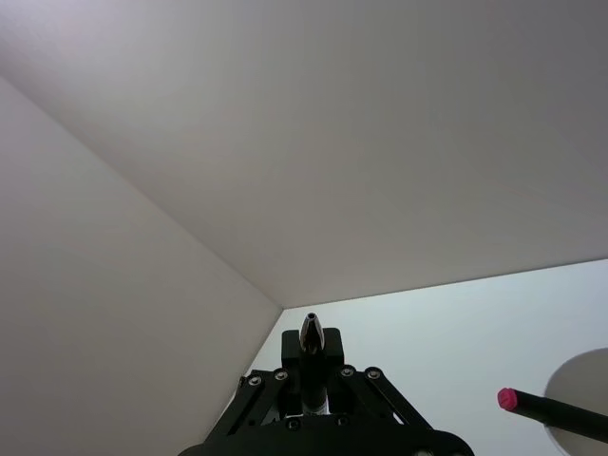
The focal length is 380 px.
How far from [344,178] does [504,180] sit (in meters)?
0.207

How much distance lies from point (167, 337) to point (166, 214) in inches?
11.50

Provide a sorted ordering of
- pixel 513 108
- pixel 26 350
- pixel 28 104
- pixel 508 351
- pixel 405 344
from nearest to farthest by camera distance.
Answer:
pixel 513 108, pixel 508 351, pixel 405 344, pixel 26 350, pixel 28 104

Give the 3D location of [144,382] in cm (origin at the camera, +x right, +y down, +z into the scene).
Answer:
(-33.7, 33.0, 79.6)

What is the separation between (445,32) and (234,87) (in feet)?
0.907

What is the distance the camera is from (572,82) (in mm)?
317

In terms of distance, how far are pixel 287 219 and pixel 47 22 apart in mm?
492

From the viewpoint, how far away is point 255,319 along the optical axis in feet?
3.263

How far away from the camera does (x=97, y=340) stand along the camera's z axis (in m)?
0.756

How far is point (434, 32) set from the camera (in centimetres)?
33.8

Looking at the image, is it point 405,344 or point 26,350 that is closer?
point 405,344

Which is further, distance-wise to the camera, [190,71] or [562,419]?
[190,71]

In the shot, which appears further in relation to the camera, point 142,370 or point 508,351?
point 142,370

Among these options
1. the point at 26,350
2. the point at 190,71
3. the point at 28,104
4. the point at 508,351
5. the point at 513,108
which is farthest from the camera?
the point at 28,104

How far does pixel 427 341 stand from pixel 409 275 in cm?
11.7

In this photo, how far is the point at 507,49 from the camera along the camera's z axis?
12.66 inches

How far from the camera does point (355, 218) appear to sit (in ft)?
1.965

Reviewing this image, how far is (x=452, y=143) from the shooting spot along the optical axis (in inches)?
16.34

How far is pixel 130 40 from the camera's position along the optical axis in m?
0.519

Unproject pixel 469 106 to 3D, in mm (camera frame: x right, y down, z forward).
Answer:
(169, -123, 375)

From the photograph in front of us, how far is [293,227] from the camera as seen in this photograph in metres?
0.706

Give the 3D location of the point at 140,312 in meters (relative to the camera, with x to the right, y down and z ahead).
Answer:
(-0.356, 0.184, 0.819)

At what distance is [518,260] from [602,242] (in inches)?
3.86
